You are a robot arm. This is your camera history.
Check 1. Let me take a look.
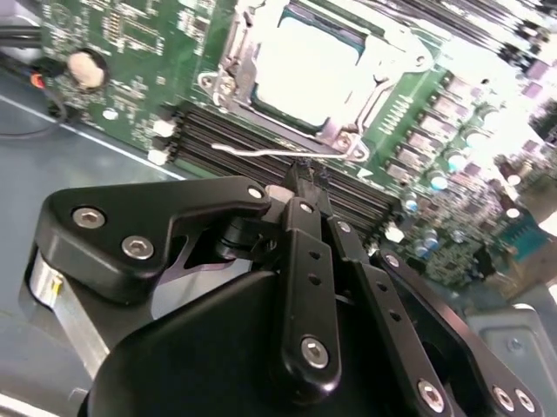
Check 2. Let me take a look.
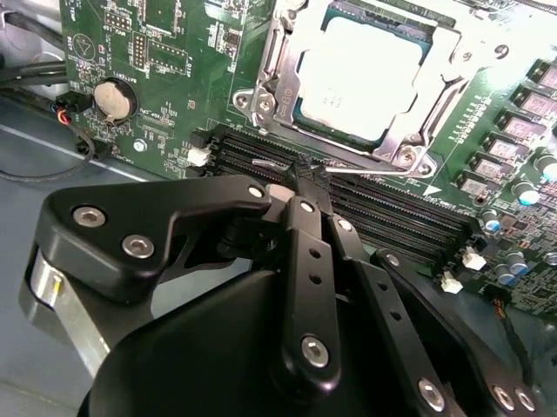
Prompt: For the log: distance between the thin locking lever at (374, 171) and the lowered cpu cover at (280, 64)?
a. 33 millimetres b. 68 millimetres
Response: b. 68 millimetres

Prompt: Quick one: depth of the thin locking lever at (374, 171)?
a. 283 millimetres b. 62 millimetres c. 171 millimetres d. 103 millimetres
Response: c. 171 millimetres

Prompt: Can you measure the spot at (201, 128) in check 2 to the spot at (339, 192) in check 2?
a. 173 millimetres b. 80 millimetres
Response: b. 80 millimetres

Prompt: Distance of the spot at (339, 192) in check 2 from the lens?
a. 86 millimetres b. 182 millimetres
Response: b. 182 millimetres

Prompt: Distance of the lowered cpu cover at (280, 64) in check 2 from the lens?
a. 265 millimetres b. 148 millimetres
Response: b. 148 millimetres

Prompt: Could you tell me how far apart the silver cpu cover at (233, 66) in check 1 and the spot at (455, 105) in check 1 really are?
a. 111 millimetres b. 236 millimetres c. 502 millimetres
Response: a. 111 millimetres

